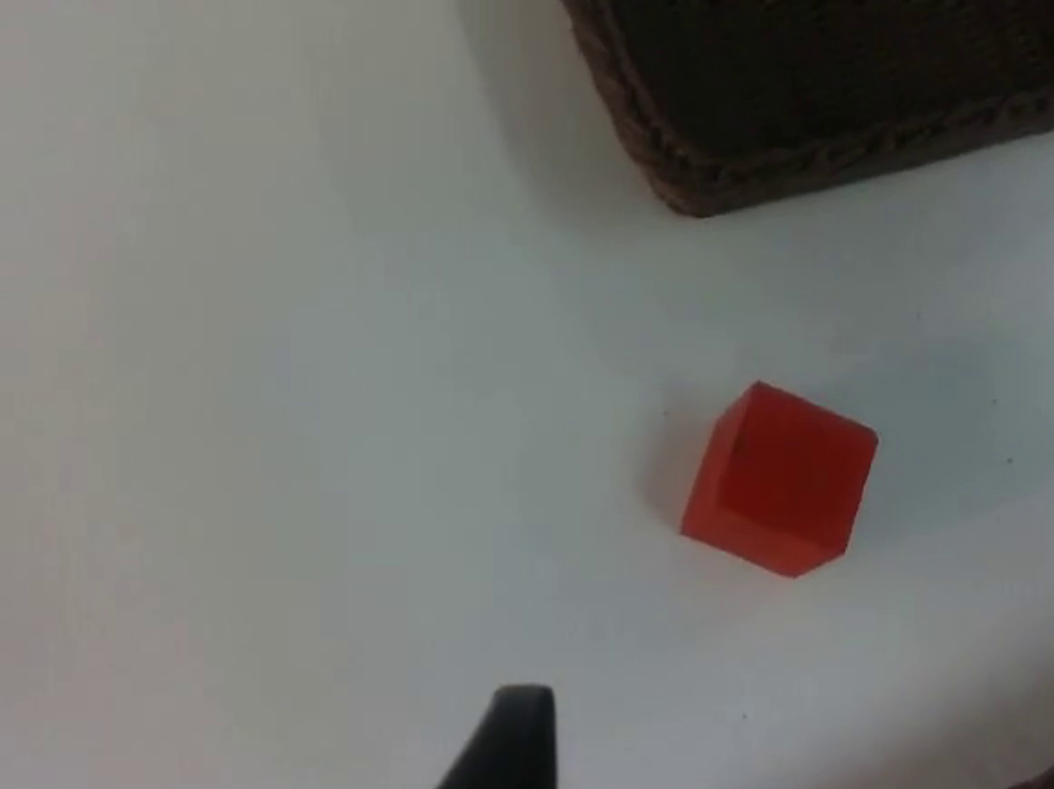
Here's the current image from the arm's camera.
Q1. Compute the depth of the red cube near [775, 497] in camera coordinates.
[1] 1.586 m
[2] 0.383 m
[3] 0.188 m
[4] 0.779 m
A1. 2

Q2. I'm about to grab the red cube near [775, 497]. How wide is it?
[1] 0.108 m
[2] 0.059 m
A2. 2

